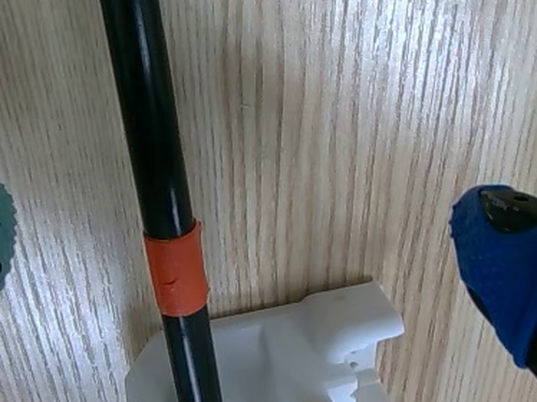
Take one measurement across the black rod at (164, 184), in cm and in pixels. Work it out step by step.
Actual size ≈ 1.0 cm
Endpoints: (137, 190), (186, 181)
Size in the image = √((186 - 137)² + (190 - 181)²) = 50 px
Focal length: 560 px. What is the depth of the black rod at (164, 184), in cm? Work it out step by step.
Depth = focal length · actual size / size in the image = 560 · 1.0 / 50 = 11.2 cm
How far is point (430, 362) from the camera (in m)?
0.220
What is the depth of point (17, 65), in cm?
12.7
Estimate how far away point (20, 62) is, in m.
0.127
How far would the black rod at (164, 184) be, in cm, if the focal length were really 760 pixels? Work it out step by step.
Depth = focal length · actual size / size in the image = 760 · 1.0 / 50 = 15.2 cm
